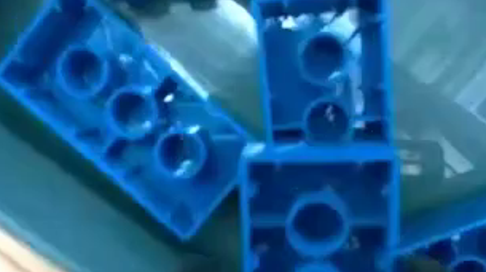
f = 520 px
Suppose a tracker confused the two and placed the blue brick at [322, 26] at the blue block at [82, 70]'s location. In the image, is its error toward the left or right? Left
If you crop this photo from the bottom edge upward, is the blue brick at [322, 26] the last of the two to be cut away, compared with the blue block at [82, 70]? Yes
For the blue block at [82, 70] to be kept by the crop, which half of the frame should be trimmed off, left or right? Right
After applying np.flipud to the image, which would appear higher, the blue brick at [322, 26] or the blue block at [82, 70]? The blue block
